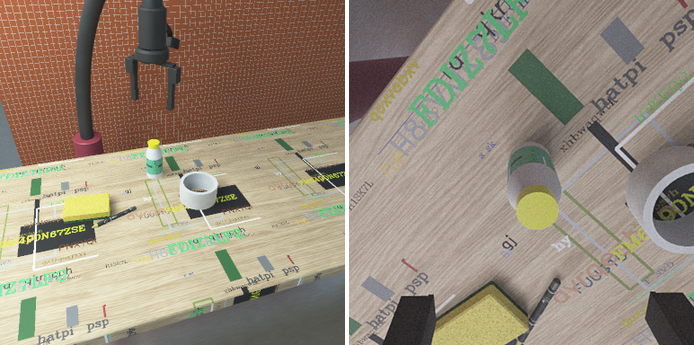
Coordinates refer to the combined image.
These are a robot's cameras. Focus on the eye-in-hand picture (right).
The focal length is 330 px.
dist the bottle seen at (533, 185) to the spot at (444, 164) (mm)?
126 mm

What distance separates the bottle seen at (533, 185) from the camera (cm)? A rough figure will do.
24 cm

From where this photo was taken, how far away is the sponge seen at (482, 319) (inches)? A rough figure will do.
15 in

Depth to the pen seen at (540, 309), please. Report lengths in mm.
386 mm

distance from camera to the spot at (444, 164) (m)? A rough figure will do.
0.33 m

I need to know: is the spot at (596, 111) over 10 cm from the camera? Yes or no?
yes

